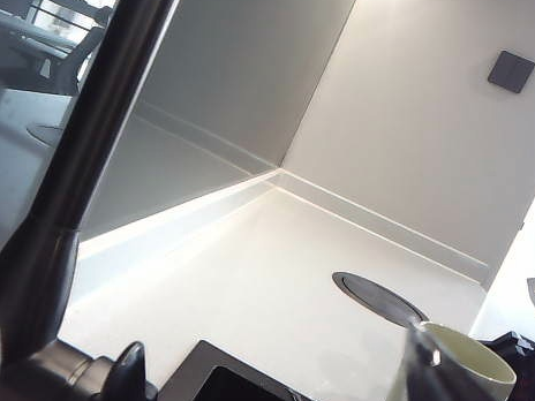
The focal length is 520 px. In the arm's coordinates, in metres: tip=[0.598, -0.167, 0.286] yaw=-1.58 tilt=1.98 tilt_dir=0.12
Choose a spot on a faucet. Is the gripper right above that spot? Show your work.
Faucet: pixel (119, 74)
Going straight down, the gripper lands: below the picture
Gap right in the picture ≈ -0.059 m
Gap up in the picture ≈ 0.127 m
Picture right, in the arm's axes = (cos(yaw), sin(yaw)) = (cos(-1.58), sin(-1.58)) = (-0.009, -1.000)
Picture up, in the arm's axes = (-sin(yaw), cos(yaw)) = (1.000, -0.009)
Move = gap right · picture right + gap up · picture up = -0.059 · (-0.009, -1.000) + 0.127 · (1.000, -0.009) = (0.128, 0.058) m
Target = tip + move = (0.598, -0.167) + (0.128, 0.058) = (0.726, -0.109) m
Distance to move = √(0.128² + 0.058²) = 0.141 m
Lined up (within 0.02 m)? 0.141 ≥ 0.02, so no
